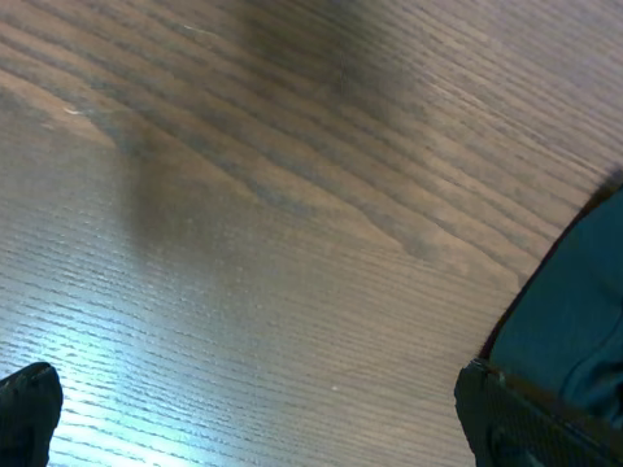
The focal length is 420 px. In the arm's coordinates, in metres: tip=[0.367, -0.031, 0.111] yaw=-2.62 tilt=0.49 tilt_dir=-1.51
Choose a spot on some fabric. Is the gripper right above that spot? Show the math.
Fabric: at (584, 339)
Going straight down, the gripper lands at: (201, 297)
Error right in the image ≈ 0.235 m
Error up in the image ≈ -0.031 m
Image right, in the arm's axes = (cos(yaw), sin(yaw)) = (cos(-2.62), sin(-2.62)) = (-0.867, -0.498)
Image up, in the arm's axes = (-sin(yaw), cos(yaw)) = (0.498, -0.867)
Move = error right × image right + error up × image up = 0.235 × (-0.867, -0.498) + (-0.031) × (0.498, -0.867) = (-0.219, -0.090) m
Target = tip + move = (0.367, -0.031) + (-0.219, -0.090) = (0.148, -0.121) m
Distance to move = √((-0.219)² + (-0.090)²) = 0.237 m
Lined up (within 0.02 m)? 0.237 ≥ 0.02, so no
